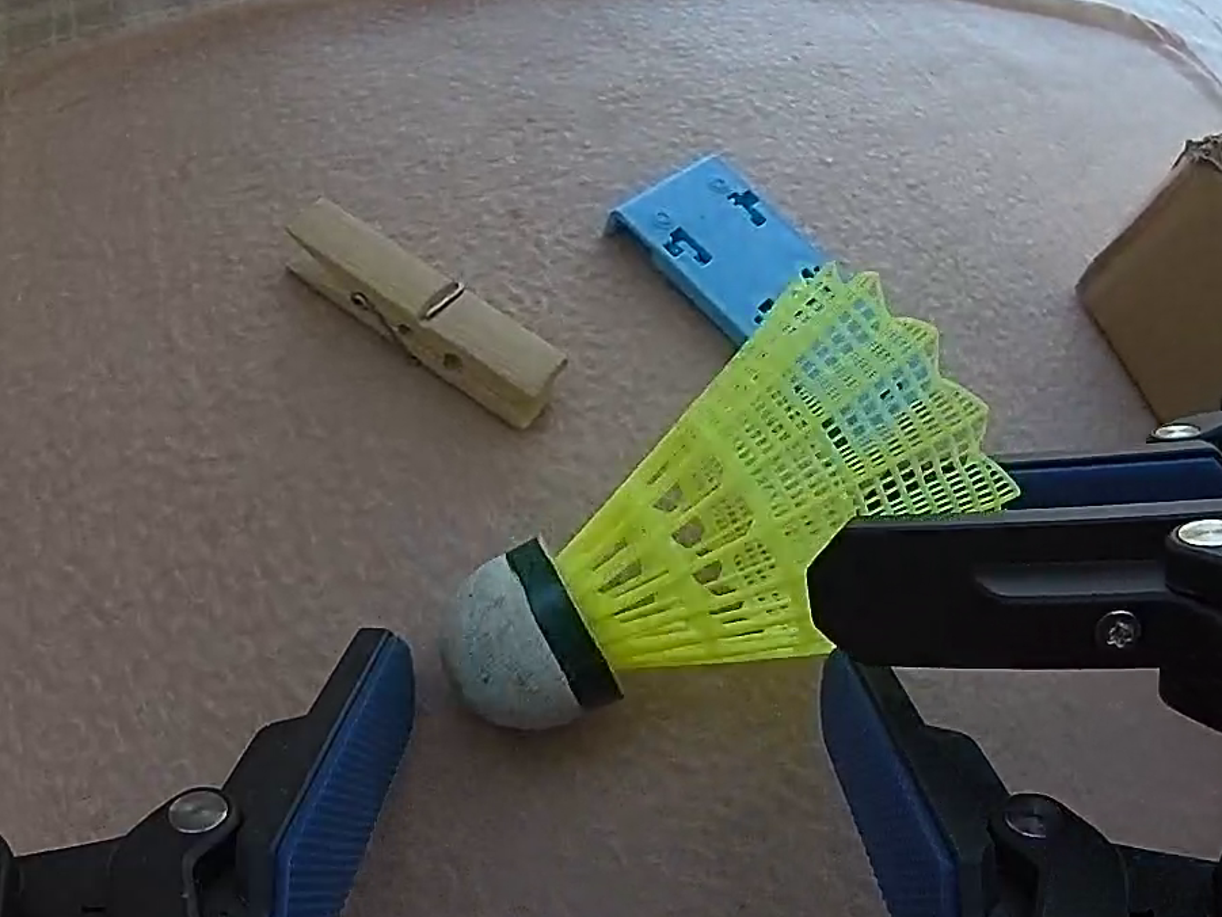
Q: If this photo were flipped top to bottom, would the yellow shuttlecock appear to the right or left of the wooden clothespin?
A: right
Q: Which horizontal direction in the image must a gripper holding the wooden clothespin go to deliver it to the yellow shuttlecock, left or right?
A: right
